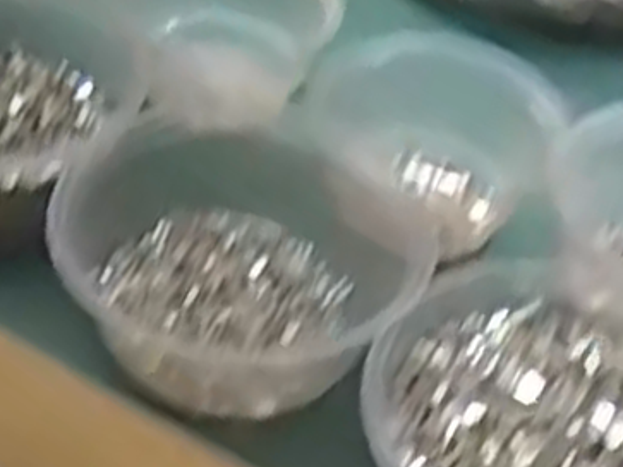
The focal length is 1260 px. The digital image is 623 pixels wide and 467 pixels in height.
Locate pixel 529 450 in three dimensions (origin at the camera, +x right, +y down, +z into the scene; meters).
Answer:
(0.067, 0.067, 0.396)

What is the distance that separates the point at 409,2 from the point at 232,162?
0.204m

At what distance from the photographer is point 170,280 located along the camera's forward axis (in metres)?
0.480

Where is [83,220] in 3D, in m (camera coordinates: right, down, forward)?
(-0.087, -0.005, 0.475)

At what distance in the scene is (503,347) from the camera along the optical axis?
1.418ft

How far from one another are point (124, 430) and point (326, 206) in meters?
0.135

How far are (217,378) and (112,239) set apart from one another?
0.070 meters

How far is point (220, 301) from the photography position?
19.03 inches

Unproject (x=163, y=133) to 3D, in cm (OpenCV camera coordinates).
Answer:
(-5.9, -4.0, 49.7)

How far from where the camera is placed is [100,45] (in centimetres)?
57.6

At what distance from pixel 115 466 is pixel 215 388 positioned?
0.156ft

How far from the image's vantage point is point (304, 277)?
0.504 metres

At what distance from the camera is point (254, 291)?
0.493 meters

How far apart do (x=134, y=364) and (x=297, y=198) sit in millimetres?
108

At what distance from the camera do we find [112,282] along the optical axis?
47.1cm

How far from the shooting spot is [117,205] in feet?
1.595

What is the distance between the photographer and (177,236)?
1.624ft
